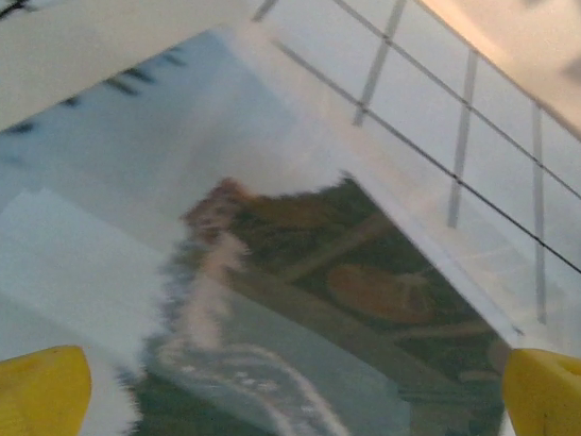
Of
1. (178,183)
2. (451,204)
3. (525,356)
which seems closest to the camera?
(525,356)

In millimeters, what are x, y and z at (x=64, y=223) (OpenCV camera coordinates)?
(-98, 3, 182)

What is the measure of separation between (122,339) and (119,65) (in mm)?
146

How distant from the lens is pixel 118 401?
0.165 m

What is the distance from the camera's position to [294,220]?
0.794ft

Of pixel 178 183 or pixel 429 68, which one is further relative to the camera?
pixel 429 68

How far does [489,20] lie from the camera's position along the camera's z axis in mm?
427

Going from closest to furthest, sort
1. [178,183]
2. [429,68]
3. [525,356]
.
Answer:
1. [525,356]
2. [178,183]
3. [429,68]

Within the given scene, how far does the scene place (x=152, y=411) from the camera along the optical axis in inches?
6.68

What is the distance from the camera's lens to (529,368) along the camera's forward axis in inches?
3.37

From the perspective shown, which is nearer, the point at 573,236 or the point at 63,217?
the point at 63,217

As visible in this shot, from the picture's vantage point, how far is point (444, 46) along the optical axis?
423mm

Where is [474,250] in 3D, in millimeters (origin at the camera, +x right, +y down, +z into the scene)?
(138, 24, 314)

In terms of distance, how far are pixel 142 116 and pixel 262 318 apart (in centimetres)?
12.3

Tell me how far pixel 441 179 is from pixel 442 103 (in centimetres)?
8.8

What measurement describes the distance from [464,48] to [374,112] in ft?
0.648

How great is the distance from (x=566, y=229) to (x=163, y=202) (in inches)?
14.79

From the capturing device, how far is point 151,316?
0.604ft

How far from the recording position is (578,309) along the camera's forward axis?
35.1 cm

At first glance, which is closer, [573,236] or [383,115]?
[383,115]

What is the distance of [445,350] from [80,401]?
222mm

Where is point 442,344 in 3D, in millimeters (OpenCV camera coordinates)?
(94, 78, 259)

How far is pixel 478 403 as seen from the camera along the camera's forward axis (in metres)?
0.254
